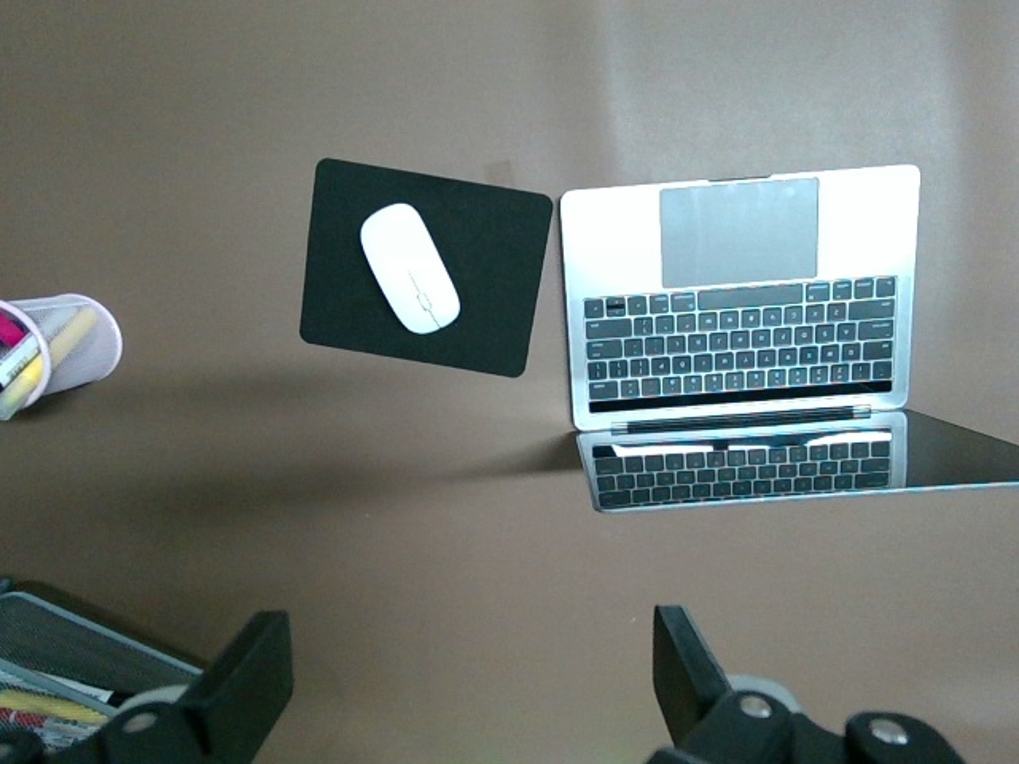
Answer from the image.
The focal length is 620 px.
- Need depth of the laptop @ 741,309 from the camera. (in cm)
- 54.0 cm
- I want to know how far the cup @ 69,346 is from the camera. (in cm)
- 50.6 cm
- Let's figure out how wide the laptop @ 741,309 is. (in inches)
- 11.9 in
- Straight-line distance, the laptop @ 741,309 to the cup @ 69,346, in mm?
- 570 mm
